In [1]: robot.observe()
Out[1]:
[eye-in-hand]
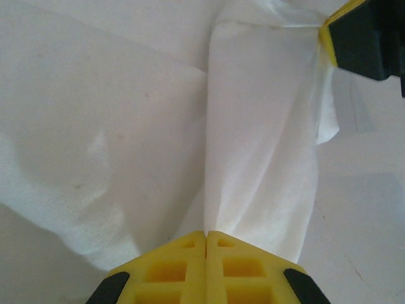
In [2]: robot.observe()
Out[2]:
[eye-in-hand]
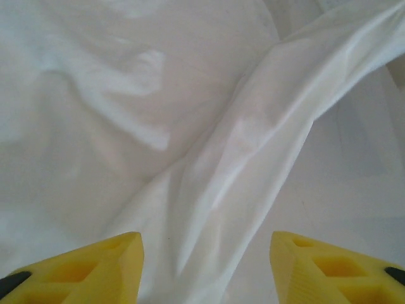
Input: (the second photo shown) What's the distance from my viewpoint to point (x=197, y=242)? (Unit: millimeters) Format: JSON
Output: {"estimate_mm": 187}
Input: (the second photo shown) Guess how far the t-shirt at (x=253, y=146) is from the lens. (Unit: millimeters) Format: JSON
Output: {"estimate_mm": 189}
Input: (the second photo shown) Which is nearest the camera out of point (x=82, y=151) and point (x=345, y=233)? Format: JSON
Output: {"estimate": "point (x=82, y=151)"}
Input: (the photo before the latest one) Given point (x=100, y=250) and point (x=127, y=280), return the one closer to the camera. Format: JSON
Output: {"estimate": "point (x=127, y=280)"}
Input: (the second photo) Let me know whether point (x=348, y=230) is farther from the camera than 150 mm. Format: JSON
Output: {"estimate": true}
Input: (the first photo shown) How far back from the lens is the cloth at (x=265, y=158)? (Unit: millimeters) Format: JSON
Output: {"estimate_mm": 177}
